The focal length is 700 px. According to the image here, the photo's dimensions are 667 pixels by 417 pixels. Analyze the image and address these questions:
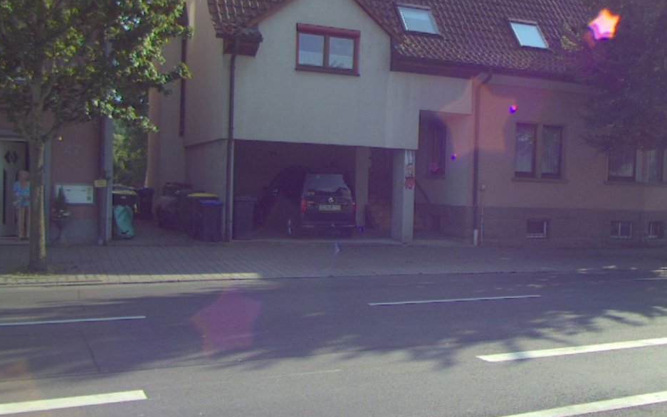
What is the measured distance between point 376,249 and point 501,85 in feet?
20.9

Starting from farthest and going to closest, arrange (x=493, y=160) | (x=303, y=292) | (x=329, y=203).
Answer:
(x=493, y=160)
(x=329, y=203)
(x=303, y=292)

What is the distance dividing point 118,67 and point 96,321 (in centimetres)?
606

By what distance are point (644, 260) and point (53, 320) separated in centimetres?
1399

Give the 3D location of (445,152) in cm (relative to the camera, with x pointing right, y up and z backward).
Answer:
(331, 158, -2039)

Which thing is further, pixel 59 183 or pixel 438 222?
pixel 438 222

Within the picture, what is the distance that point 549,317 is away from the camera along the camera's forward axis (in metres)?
8.66

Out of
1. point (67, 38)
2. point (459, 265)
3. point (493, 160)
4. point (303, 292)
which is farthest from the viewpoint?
point (493, 160)

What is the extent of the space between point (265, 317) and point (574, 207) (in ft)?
48.2

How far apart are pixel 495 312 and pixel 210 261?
6.74 m

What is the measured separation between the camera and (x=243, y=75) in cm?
1711

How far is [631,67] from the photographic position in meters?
16.8

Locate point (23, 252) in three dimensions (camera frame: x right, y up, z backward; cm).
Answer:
(-593, -81, -1404)

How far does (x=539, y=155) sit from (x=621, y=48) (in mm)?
4867

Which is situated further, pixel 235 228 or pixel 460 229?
pixel 460 229

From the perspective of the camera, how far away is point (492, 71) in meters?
19.2

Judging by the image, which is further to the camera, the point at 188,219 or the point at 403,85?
the point at 403,85

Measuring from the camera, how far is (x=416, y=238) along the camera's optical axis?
18.7 m

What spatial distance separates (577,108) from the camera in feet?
60.3

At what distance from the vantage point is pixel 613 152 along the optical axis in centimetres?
2154

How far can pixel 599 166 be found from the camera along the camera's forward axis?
2100 centimetres

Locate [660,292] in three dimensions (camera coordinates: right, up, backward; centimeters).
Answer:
(540, -134, -1120)

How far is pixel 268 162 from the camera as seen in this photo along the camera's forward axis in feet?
75.6
